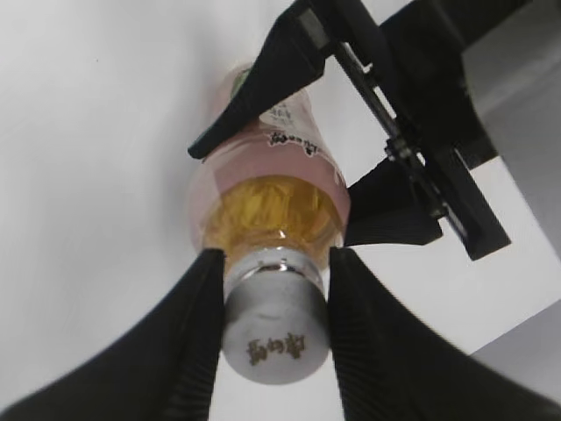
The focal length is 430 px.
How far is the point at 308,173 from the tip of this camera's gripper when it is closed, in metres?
0.039

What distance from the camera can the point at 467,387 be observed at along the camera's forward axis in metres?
0.062

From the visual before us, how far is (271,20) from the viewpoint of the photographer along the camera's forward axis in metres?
0.307

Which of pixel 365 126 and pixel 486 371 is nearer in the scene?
pixel 486 371

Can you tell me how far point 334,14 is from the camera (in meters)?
0.145

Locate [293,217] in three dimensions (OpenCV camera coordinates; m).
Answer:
(0.003, 0.007, 0.132)

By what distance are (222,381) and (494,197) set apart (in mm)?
358

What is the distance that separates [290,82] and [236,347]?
0.303 feet

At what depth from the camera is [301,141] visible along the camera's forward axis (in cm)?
15.2

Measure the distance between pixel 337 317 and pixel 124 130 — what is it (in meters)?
0.219

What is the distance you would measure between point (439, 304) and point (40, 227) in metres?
0.422

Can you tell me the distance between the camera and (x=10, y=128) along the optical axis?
0.249 m

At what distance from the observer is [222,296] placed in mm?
111

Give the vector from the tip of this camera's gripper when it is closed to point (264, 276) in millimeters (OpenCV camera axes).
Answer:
(-3, -5, -14)

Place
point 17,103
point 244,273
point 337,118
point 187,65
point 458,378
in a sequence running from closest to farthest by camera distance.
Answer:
point 458,378 → point 244,273 → point 17,103 → point 187,65 → point 337,118

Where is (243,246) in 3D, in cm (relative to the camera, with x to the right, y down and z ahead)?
(-1.2, 1.5, 12.8)

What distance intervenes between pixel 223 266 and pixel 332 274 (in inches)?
1.13

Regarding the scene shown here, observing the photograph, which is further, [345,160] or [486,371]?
[345,160]

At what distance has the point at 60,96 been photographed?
0.257 meters

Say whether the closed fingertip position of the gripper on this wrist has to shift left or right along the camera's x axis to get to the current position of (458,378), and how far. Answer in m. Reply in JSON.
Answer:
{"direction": "right", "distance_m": 0.027}

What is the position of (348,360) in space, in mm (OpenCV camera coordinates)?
(15, 38, 100)

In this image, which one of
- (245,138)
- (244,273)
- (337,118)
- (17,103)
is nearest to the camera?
(244,273)

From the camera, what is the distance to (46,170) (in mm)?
264

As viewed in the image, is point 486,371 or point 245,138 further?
point 245,138

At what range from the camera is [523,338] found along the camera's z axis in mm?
630

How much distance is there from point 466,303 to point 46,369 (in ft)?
1.488

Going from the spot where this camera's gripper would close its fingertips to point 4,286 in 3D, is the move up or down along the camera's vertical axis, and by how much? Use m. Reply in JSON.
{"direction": "down", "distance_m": 0.032}
